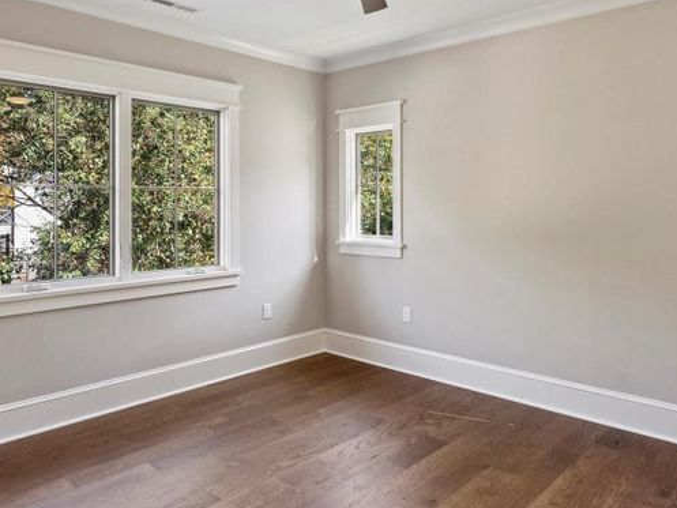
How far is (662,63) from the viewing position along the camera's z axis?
2.88 m

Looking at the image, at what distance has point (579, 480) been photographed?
2.70 meters

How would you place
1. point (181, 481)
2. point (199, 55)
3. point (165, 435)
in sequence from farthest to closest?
point (199, 55) > point (165, 435) > point (181, 481)

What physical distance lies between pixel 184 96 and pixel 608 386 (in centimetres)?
346

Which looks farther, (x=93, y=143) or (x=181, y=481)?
(x=93, y=143)

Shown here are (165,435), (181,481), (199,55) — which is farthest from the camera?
(199,55)

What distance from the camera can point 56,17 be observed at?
3.48 metres

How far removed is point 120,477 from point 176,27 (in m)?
2.87

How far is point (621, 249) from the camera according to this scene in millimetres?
3162

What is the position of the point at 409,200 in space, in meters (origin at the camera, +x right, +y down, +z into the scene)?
(0.58, -0.44, 4.34)

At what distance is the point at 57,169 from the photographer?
3636 mm

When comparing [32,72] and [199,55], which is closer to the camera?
[32,72]

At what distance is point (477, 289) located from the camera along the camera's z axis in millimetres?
3954

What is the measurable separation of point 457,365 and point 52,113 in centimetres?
319

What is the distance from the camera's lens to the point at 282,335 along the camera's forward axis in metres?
4.85

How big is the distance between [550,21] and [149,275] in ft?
10.7

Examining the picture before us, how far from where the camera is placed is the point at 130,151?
152 inches

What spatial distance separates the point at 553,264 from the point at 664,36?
153cm

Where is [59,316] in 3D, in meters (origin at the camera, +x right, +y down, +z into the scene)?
(-1.67, 0.36, 3.67)

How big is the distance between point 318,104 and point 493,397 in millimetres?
2885

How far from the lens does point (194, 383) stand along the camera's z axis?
4.30 metres

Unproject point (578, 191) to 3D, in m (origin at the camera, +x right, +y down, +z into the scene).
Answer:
(1.54, -0.40, 3.33)

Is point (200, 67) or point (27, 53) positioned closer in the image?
point (27, 53)
